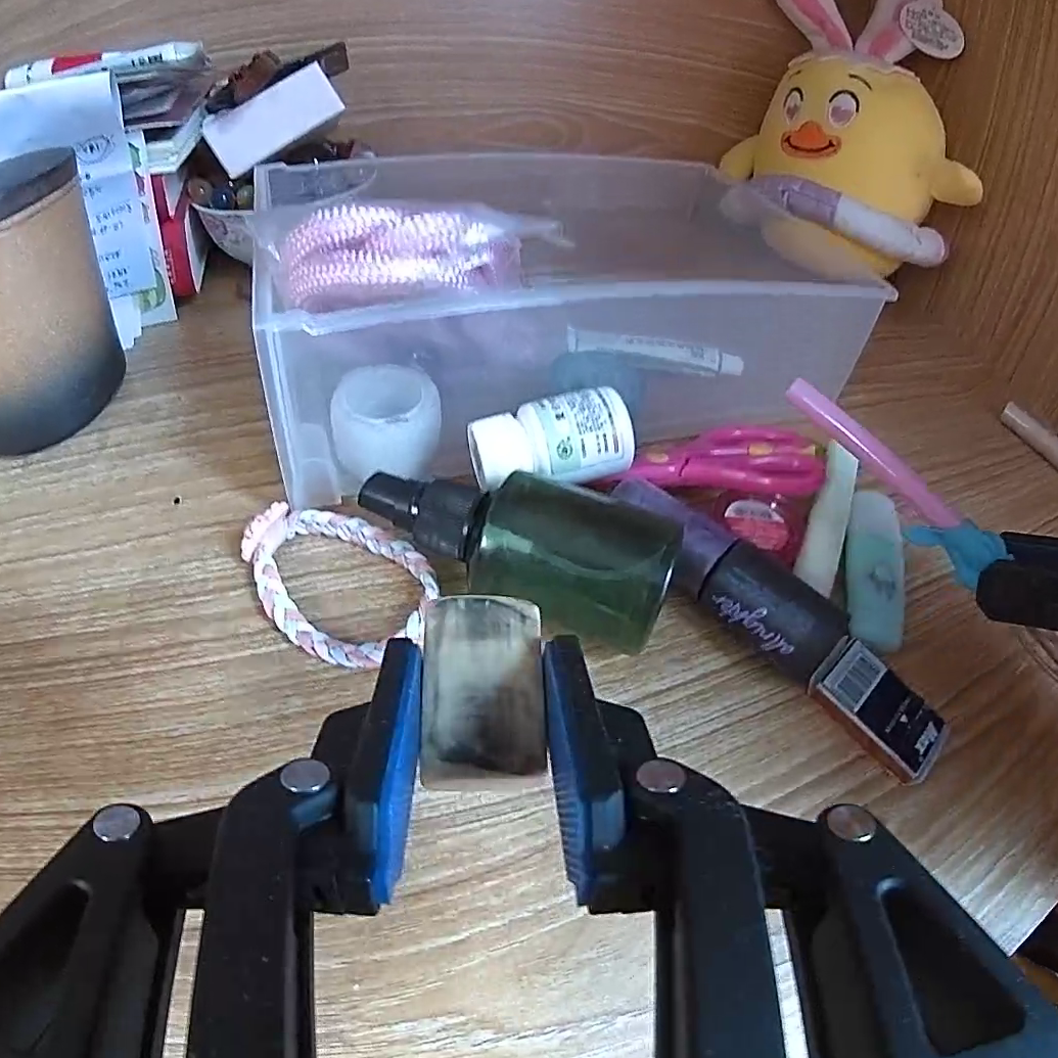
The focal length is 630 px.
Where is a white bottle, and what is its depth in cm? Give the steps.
Location: (567, 435)
Edge pixels: (471, 457), (632, 425)
Apparent span = sqrt((632 - 471)**2 + (457 - 425)**2) = 164 px
Physical span ~ 5.2 cm
Distance = focal length * physical span / apparent span = 630 * 5.2 / 164 = 20.0 cm
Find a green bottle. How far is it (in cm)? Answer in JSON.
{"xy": [585, 555], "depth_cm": 16.1}
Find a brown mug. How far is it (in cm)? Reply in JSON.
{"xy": [0, 283], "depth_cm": 17.0}
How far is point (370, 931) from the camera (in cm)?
12.2
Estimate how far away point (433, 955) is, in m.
0.119
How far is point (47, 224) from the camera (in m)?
0.175
